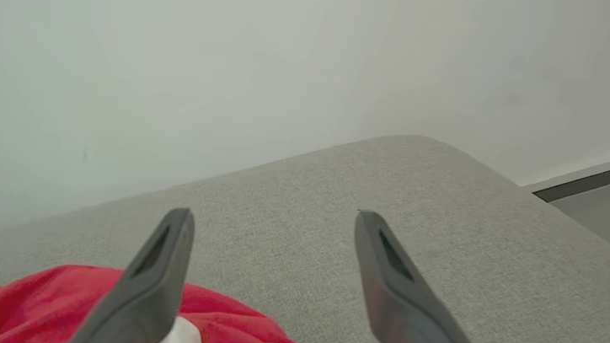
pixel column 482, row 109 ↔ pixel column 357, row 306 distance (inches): 22.7
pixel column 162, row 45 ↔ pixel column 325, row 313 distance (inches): 17.2
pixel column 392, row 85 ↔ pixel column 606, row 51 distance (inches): 16.2
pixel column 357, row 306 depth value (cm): 26.4
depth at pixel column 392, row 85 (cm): 66.6
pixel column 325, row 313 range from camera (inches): 10.3
